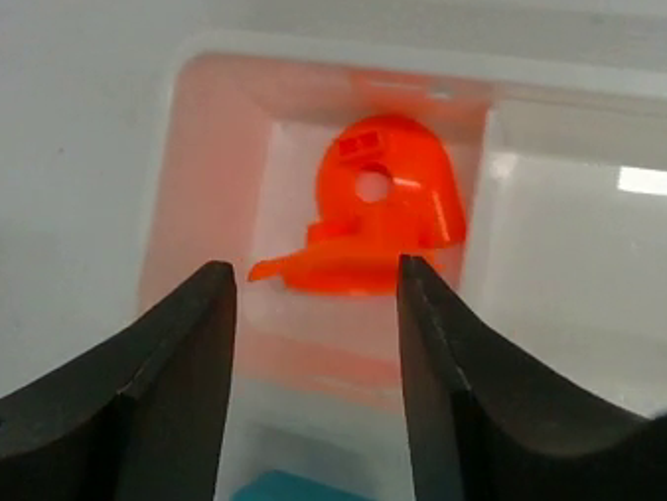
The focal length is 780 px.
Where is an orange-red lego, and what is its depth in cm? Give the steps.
Location: (375, 214)
Endpoints: (331, 295), (433, 133)
Span in the image = √((433 − 331)² + (295 − 133)²) = 191 px
True span ≈ 6.0 cm
Distance from the camera = focal length × true span ÷ span in the image = 780 × 6.0 ÷ 191 = 24.5 cm
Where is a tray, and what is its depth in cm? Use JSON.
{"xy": [656, 79], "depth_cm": 18.4}
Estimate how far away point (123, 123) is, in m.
0.296
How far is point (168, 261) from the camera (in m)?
0.226
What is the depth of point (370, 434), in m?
0.257
